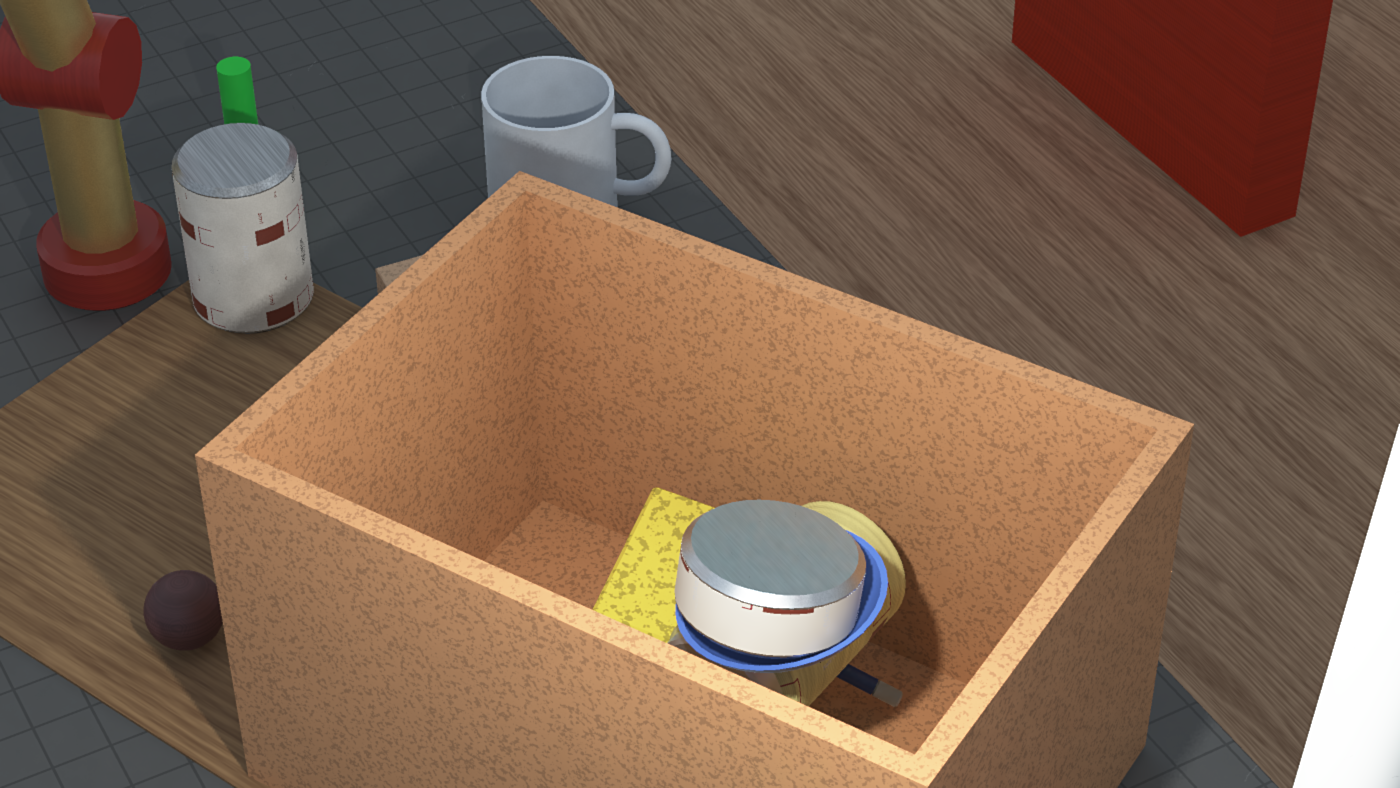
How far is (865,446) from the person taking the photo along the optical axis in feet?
4.50

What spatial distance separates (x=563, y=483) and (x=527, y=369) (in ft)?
0.27

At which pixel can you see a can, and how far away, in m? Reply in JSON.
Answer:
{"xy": [243, 227], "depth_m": 1.602}

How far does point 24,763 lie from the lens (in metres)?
1.40

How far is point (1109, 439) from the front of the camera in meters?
1.28

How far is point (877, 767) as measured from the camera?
1.10 metres

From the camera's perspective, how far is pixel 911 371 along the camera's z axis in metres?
1.32

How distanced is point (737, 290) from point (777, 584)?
199mm

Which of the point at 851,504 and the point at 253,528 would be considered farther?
the point at 851,504

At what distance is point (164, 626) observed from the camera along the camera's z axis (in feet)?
4.69

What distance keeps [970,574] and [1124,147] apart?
5.487 feet

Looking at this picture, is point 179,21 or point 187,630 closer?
point 187,630

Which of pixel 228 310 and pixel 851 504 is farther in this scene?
pixel 228 310

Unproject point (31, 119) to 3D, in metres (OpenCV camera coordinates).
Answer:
(-0.451, -0.185, 1.837)

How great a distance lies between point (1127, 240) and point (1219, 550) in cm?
47.0

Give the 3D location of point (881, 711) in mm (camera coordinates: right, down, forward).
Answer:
(95, 165, 1417)

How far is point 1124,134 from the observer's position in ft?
9.79

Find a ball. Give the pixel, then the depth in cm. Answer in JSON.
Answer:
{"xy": [183, 610], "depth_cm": 142.8}

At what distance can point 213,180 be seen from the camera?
1.59 meters
